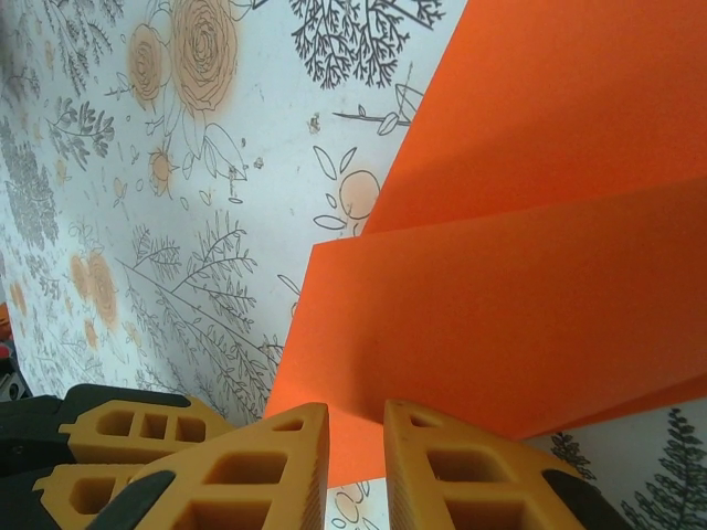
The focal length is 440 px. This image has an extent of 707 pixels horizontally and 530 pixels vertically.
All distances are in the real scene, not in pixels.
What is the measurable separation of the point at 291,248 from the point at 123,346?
0.17m

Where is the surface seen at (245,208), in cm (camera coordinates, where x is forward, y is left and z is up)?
(13.4, 3.3, 1.7)

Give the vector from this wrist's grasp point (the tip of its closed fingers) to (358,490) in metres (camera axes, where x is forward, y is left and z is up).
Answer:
(0.029, -0.001, -0.030)

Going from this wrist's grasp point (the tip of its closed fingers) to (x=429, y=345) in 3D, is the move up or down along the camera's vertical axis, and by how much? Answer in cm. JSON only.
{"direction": "up", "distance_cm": 2.0}

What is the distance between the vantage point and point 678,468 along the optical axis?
6.7cm

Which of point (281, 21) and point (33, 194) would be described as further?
point (33, 194)

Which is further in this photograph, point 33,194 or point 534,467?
point 33,194

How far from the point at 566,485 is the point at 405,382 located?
32 millimetres

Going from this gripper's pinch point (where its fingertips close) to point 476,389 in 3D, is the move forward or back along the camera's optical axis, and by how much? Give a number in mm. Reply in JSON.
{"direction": "back", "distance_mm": 18}

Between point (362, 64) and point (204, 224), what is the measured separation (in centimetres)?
8.6

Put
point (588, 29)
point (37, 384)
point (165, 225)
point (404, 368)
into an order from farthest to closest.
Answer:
point (37, 384), point (165, 225), point (404, 368), point (588, 29)

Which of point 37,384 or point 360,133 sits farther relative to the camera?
point 37,384

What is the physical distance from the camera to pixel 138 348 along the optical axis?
22.6 centimetres

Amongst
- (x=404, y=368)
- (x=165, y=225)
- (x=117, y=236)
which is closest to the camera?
(x=404, y=368)

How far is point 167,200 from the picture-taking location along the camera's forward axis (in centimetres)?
17.0

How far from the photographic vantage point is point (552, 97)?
0.210 feet

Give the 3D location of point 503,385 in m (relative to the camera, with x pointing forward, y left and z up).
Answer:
(0.073, -0.025, -0.020)

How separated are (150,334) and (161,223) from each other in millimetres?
64

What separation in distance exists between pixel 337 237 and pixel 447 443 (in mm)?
55

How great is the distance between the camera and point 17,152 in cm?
33.1

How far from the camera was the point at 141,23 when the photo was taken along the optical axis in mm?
157

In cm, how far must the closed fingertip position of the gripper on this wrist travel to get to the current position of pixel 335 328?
2.1

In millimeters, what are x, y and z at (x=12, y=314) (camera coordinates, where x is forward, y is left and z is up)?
(511, 405, -59)

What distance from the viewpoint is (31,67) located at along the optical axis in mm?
262

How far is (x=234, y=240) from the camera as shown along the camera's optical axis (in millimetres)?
142

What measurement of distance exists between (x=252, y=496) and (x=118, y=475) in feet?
0.30

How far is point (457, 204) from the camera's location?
0.251 ft
